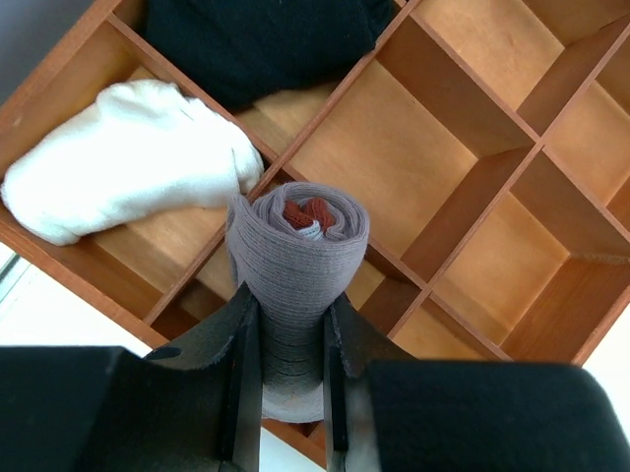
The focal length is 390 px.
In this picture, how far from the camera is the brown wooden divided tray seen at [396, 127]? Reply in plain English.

The distance from the camera to the brown wooden divided tray seen at [396, 127] is 20.3 cm.

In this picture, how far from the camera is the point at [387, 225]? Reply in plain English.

The distance from the camera to the point at [387, 225] is 20.5 cm.

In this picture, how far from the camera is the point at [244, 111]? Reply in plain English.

The distance from the camera to the point at [244, 111] is 18.7 cm.

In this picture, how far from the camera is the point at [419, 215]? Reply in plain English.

The distance from the camera to the point at [419, 215] is 20.8 cm.

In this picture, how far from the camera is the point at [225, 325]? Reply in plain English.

The distance from the camera to the point at [225, 325] is 9.3 cm.

